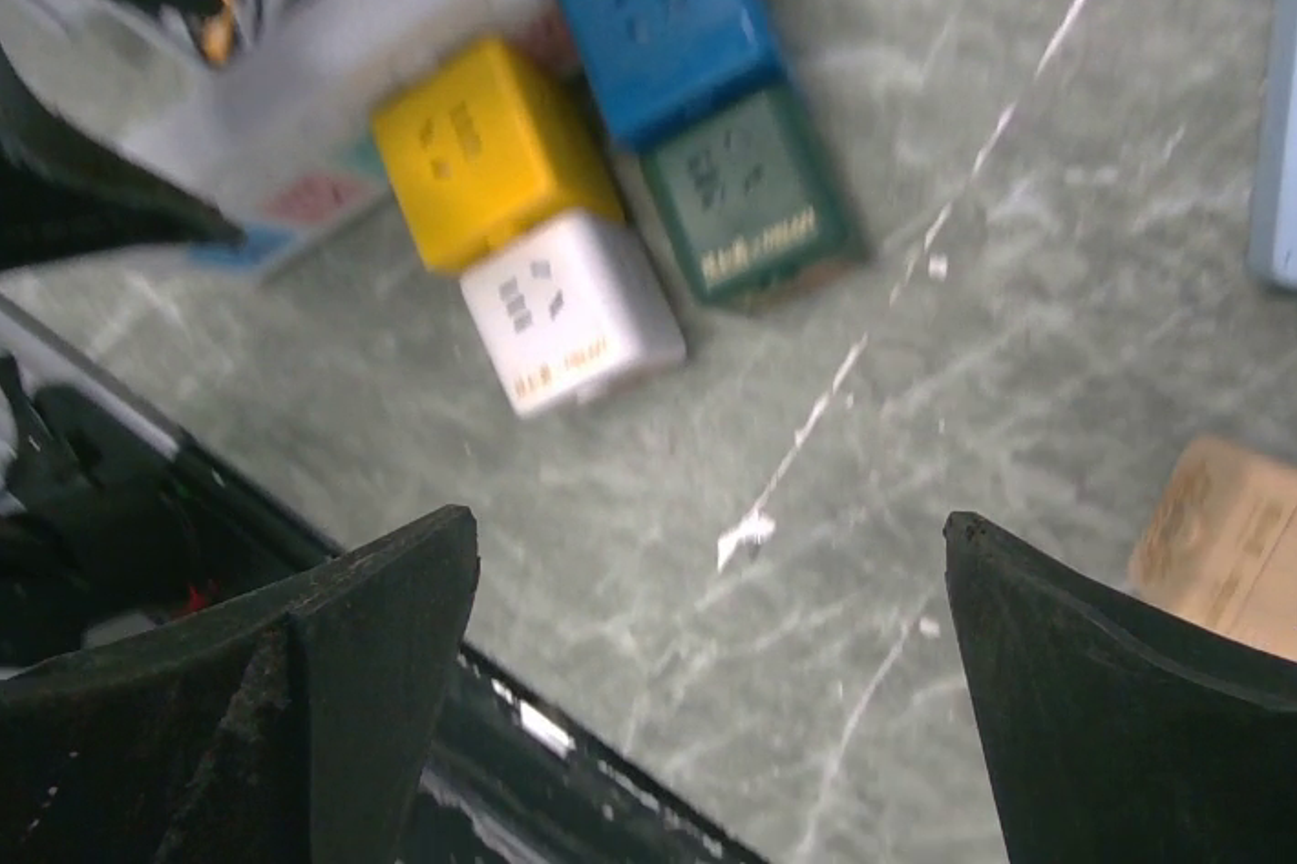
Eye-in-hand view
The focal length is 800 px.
Does the yellow cube plug seen at [494, 161] come in narrower than 6 inches? (yes/no)
=> yes
Camera directions only: what left/right, up/down and forward/back move takes the yellow cube plug seen at [494, 161] to the blue cube plug seen at [676, 42]?
=> right 2.5 inches, up 1.2 inches, back 0.8 inches
